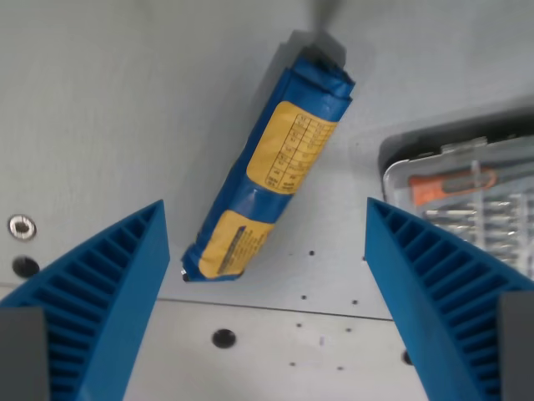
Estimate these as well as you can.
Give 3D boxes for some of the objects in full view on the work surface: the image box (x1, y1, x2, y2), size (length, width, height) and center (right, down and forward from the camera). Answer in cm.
1. blue battery pack: [182, 49, 355, 281], [14.6, 3.8, 3.0], [-0.3, -1.5, 29.4] cm

